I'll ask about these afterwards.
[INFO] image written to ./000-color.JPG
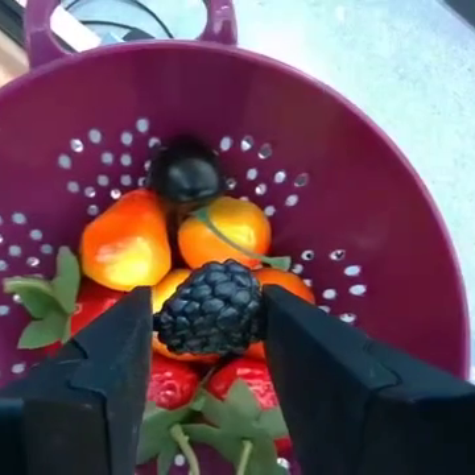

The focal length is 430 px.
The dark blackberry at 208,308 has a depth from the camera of 99 millimetres.
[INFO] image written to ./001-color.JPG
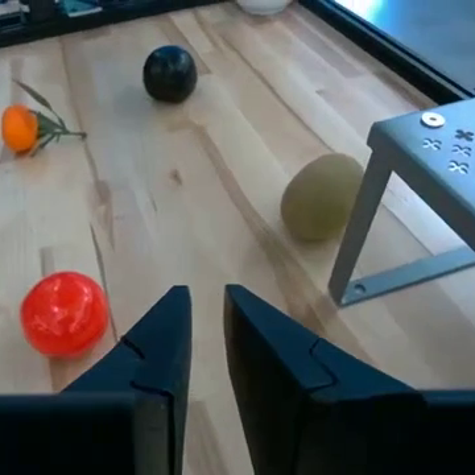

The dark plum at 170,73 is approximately 57 millimetres in width.
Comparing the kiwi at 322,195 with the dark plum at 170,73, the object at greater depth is the dark plum.
